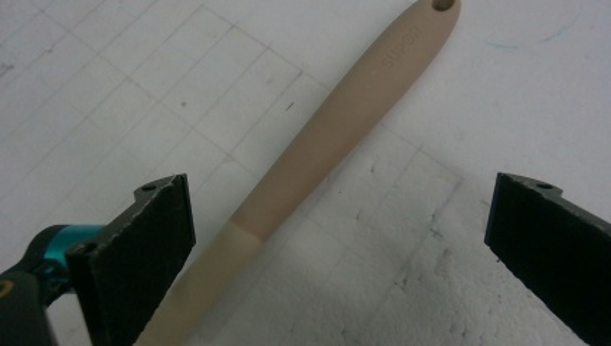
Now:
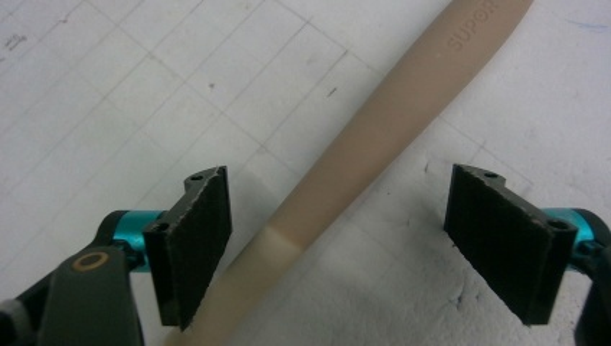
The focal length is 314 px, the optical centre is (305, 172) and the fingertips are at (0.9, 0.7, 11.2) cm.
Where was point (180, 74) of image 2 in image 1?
[155, 95]
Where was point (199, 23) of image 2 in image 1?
[172, 51]
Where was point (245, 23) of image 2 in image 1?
[213, 50]
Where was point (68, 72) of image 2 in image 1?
[52, 96]
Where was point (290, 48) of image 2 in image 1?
[252, 70]
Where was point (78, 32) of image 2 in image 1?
[62, 60]
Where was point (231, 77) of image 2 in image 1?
[200, 96]
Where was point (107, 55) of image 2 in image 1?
[88, 80]
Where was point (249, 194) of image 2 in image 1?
[217, 198]
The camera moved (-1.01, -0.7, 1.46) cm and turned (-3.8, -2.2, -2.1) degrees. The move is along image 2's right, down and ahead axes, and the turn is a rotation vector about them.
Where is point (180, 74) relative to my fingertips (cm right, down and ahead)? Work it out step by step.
In image 1: (155, 95)
Lens distortion: small
Corrected for the turn = (155, 95) rotated by (3.8, 2.2, 2.1) degrees = (170, 69)
Disparity in x = 170 - 180 = -10 px
Pixels from centre = 170 - 305 = -135 px
Depth = (focal length · move right - pixels from centre · move ahead) / disparity = (314 · (-1.01) - (-135) · 1.46) / (-10) = (-317.14 - (-197.1)) / (-10) = -120.04 / (-10) = 12.0 cm
Right of the camera = (x - centre x) · depth / focal length = (180 - 305) · 12.0 / 314 = -4.8 cm
Down from the camera = (y - centre y) · depth / focal length = (74 - 172) · 12.0 / 314 = -3.7 cm
Offset = (right, down, depth) - fingertips = (-4.8, -3.7, 12.0) - (0.9, 0.7, 11.2) = (-5.7, -4.4, 0.8) cm
Between the fingers? no
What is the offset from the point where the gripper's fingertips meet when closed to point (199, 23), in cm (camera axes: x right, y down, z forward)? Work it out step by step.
In image 1: (172, 51)
Lens distortion: small
Corrected for the turn = (172, 51) rotated by (3.8, 2.2, 2.1) degrees = (187, 24)
Disparity in x = 187 - 199 = -12 px
Pixels from centre = 187 - 305 = -118 px
Depth = (focal length · move right - pixels from centre · move ahead) / disparity = (314 · (-1.01) - (-118) · 1.46) / (-12) = (-317.14 - (-172.28)) / (-12) = -144.86 / (-12) = 12.1 cm
Right of the camera = (x - centre x) · depth / focal length = (199 - 305) · 12.1 / 314 = -4.1 cm
Down from the camera = (y - centre y) · depth / focal length = (23 - 172) · 12.1 / 314 = -5.7 cm
Offset = (right, down, depth) - fingertips = (-4.1, -5.7, 12.1) - (0.9, 0.7, 11.2) = (-5.0, -6.4, 0.9) cm
Between the fingers? no
